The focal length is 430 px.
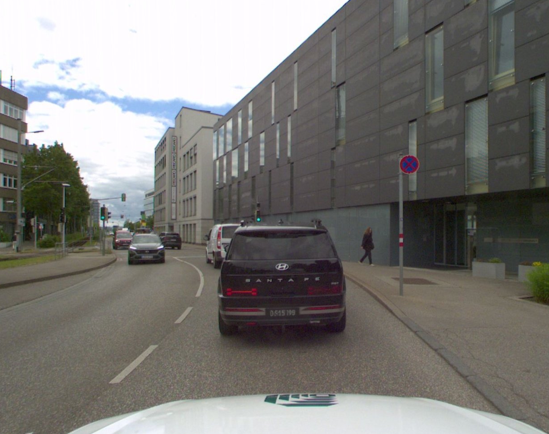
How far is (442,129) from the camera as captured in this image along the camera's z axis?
622 inches

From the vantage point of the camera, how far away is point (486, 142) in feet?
46.2

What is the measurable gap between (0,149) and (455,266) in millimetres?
63351

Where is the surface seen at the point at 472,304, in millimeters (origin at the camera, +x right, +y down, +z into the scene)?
(3939, 1701, 8383)

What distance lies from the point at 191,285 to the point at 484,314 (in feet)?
27.1

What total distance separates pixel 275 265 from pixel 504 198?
552 inches

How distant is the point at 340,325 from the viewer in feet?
20.5

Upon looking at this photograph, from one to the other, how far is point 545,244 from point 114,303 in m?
14.4

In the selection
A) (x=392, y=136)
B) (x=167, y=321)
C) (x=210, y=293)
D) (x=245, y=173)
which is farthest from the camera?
(x=245, y=173)

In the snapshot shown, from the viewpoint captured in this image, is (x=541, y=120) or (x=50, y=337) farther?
(x=541, y=120)

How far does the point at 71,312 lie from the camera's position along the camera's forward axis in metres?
9.21

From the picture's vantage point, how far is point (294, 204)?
28190 mm

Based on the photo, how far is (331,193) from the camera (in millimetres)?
23633

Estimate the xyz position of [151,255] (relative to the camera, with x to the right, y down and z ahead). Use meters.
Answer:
(-6.20, 1.96, 22.49)

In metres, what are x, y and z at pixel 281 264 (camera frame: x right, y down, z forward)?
(0.10, 0.60, 5.48)

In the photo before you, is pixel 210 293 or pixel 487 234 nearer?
pixel 210 293

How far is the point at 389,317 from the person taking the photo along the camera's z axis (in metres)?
7.42

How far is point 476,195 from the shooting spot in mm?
15107

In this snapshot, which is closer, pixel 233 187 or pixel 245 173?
pixel 245 173

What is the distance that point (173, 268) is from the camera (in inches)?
764

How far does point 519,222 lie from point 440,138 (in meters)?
4.40

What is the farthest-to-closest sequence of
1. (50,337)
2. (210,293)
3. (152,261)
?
(152,261)
(210,293)
(50,337)

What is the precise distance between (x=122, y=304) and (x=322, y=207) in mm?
15959
